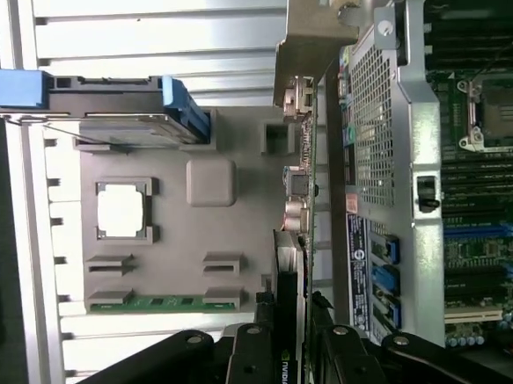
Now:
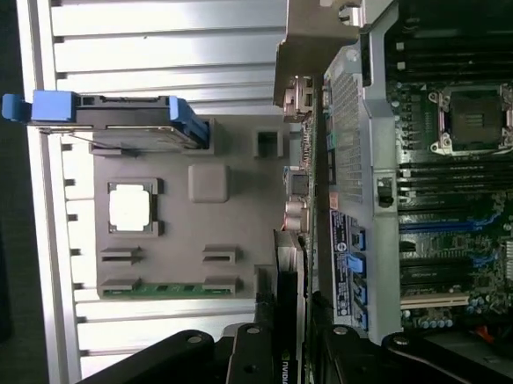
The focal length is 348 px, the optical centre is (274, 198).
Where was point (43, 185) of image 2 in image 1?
[24, 186]
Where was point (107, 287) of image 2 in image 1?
[95, 301]
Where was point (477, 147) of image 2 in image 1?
[511, 142]
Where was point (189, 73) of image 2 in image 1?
[188, 60]
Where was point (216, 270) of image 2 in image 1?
[219, 281]
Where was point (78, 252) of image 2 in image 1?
[63, 260]
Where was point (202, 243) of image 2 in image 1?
[203, 252]
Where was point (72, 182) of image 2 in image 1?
[56, 182]
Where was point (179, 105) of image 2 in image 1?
[174, 88]
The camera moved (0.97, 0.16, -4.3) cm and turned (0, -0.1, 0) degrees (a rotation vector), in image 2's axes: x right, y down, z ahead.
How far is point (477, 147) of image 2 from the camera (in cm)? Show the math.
Same point in image 1: (511, 142)
Lens distortion: small
Corrected for the turn = (511, 142) rotated by (0, 0.1, 0) degrees = (512, 142)
Parallax in x = 512 - 477 = 35 px
Pixels from centre = 512 - 274 = 238 px
Depth = (focal length * move right - pixels from centre * move ahead) / parallax = (348 * 0.97 - 238 * (-4.3)) / 35 = (337.56 - (-1023.4)) / 35 = 1360.96 / 35 = 38.9 cm
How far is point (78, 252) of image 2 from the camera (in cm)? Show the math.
Same point in image 1: (63, 260)
Lens distortion: small
Corrected for the turn = (63, 260) rotated by (0, 0.1, 0) degrees = (64, 260)
Parallax in x = 64 - 78 = -14 px
Pixels from centre = 64 - 274 = -210 px
Depth = (focal length * move right - pixels from centre * move ahead) / parallax = (348 * 0.97 - (-210) * (-4.3)) / (-14) = (337.56 - 903) / (-14) = -565.44 / (-14) = 40.4 cm
